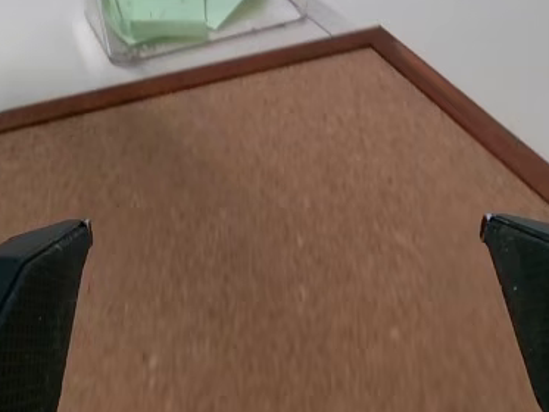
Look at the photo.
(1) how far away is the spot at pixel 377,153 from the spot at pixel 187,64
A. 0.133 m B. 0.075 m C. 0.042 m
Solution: A
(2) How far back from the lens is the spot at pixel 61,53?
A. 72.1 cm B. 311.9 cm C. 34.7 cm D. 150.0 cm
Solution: C
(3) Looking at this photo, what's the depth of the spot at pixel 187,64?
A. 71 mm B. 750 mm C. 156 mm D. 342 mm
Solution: D
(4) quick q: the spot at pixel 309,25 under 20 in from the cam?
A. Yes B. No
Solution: A
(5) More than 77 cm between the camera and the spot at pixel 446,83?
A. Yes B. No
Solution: B
